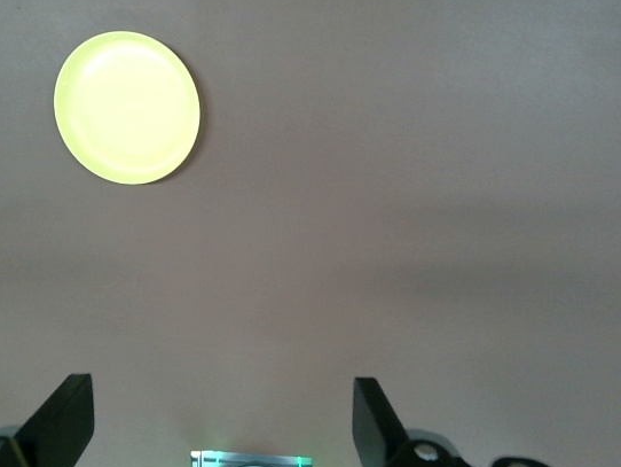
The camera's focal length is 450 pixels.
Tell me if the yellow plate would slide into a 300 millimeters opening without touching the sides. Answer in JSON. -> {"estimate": true}
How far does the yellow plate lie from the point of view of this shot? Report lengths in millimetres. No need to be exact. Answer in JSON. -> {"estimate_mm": 560}
